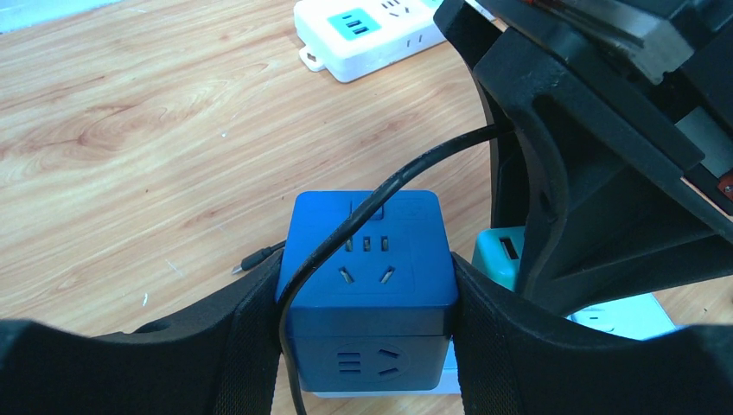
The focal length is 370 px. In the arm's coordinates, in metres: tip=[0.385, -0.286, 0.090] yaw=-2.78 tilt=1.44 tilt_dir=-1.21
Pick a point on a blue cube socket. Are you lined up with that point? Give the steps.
Blue cube socket: at (370, 316)
Where the gripper would land if it went straight down: (371, 257)
Error right in the picture ≈ -0.001 m
Error up in the picture ≈ -0.030 m
Picture right, in the arm's axes = (cos(yaw), sin(yaw)) = (cos(-2.78), sin(-2.78)) = (-0.935, -0.354)
Picture up, in the arm's axes = (-sin(yaw), cos(yaw)) = (0.354, -0.935)
Move = error right * picture right + error up * picture up = -0.001 * (-0.935, -0.354) + (-0.030) * (0.354, -0.935) = (-0.010, 0.028) m
Goal = tip + move = (0.385, -0.286) + (-0.010, 0.028) = (0.375, -0.258) m
Distance to move = sqrt((-0.010)^2 + 0.028^2) = 0.030 m
Lined up (within 0.02 m)? 0.030 >= 0.02, so no
